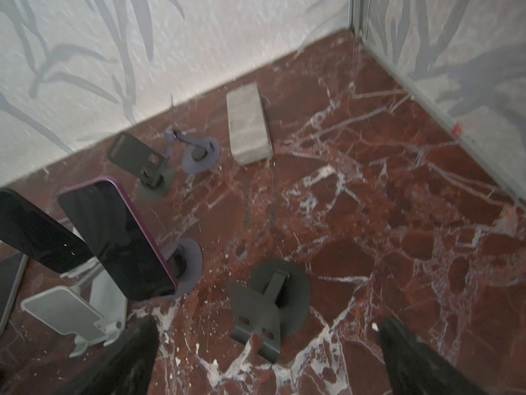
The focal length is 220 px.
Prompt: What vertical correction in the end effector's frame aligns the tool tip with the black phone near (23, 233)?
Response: 9.5 cm down

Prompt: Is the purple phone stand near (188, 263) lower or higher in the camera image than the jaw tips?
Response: higher

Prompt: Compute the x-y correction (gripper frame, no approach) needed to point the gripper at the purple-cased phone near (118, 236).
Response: 16.2 cm left; 5.2 cm down

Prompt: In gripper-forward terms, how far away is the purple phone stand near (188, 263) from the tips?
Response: roughly 19.4 cm

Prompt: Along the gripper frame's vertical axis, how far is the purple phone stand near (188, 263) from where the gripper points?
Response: 14.0 cm down

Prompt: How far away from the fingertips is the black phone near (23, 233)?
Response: roughly 41.5 cm

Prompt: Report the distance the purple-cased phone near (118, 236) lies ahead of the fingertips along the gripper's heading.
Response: roughly 13.4 cm

